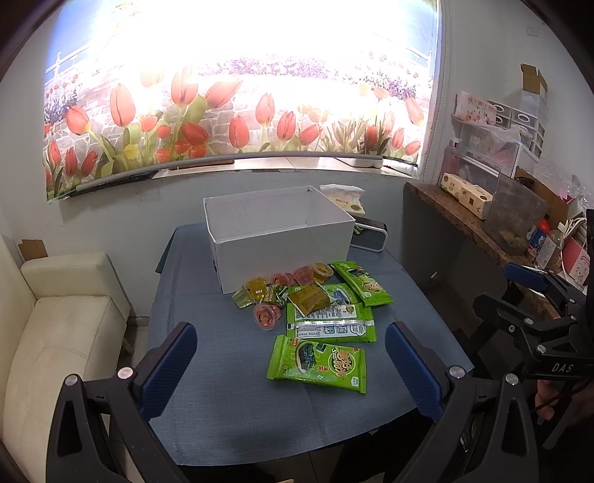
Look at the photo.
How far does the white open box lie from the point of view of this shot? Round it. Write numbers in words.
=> Sixteen inches.
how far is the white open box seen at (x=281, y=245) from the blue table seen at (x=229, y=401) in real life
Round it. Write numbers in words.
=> Eleven inches.
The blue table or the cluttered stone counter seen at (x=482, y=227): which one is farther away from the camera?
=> The cluttered stone counter.
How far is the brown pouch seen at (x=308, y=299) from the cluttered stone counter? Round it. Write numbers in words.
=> Twenty-five inches.
